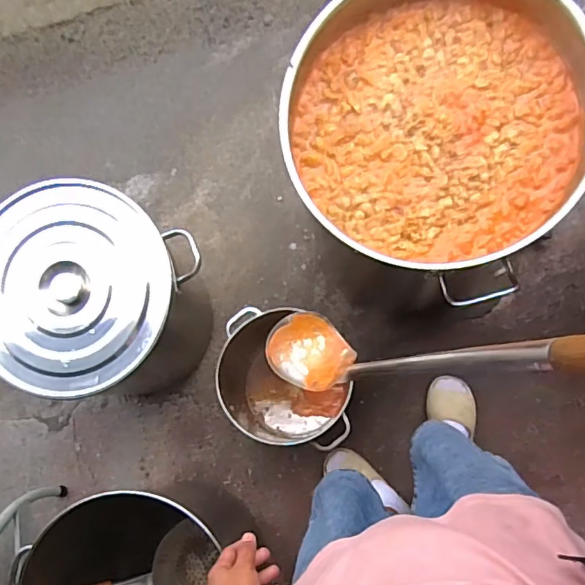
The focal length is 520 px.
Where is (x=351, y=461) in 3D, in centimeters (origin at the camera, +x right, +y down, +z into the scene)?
(15.7, 45.8, 133.2)

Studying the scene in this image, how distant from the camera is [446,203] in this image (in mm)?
949

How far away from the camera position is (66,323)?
3.557 ft

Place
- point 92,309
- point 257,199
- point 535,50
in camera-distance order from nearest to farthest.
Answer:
point 535,50
point 92,309
point 257,199

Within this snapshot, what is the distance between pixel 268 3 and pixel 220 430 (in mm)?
1307

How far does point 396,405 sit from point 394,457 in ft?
0.46

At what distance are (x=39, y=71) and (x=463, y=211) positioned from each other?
4.819 ft

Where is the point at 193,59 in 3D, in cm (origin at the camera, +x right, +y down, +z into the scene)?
(-28.9, -64.1, 162.8)

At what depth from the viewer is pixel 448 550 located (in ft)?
1.54

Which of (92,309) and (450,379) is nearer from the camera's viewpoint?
(92,309)

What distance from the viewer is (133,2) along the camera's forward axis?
5.956 feet

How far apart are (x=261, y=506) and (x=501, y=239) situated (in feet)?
2.94

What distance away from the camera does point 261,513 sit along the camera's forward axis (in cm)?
133.2

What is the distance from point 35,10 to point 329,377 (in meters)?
1.63

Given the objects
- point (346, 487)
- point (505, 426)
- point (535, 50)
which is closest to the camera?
point (346, 487)

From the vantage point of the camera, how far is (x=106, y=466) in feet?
4.63

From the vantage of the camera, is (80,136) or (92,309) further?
(80,136)

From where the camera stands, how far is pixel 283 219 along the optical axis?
1528 millimetres

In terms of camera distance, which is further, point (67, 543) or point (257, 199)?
point (257, 199)

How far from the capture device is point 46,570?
3.302ft

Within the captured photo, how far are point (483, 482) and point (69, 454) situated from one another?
1.22 metres

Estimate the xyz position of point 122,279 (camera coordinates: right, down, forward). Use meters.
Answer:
(-0.349, -0.017, 1.077)

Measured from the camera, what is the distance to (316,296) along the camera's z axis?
148.0 cm
